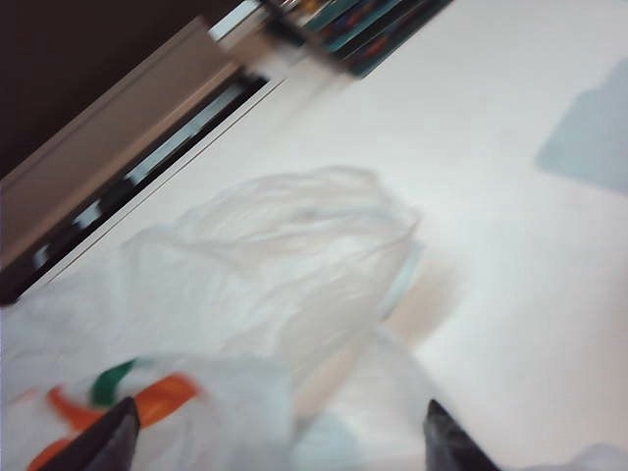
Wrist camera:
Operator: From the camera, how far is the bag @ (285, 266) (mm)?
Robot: 294 millimeters
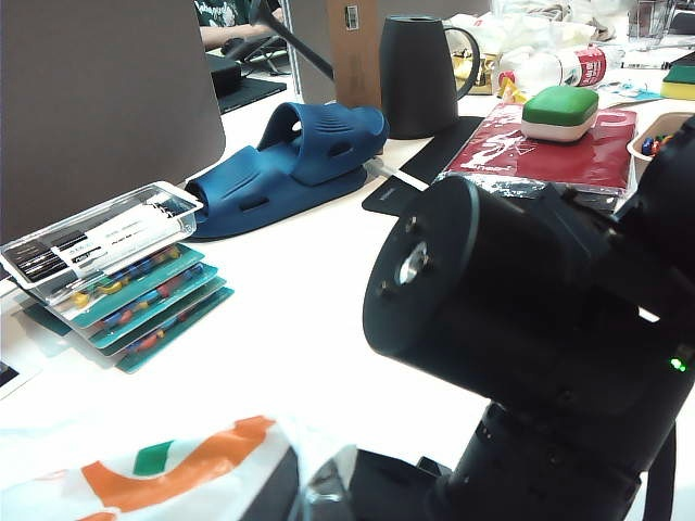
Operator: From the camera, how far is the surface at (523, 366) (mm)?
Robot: 136 millimeters
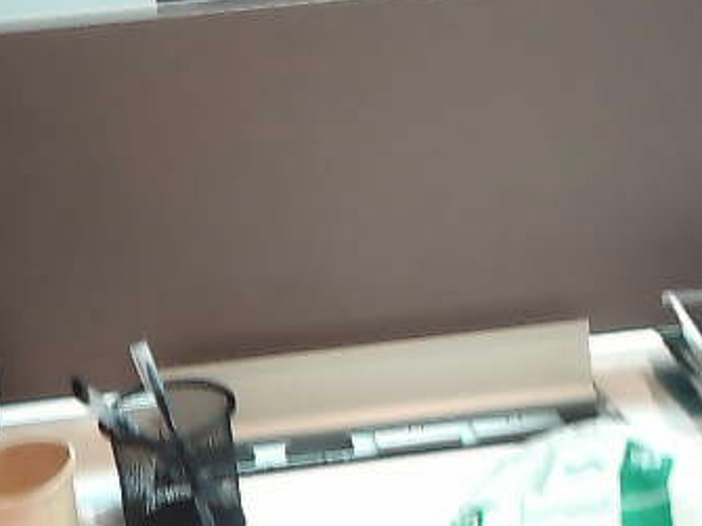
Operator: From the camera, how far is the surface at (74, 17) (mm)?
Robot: 716 millimeters
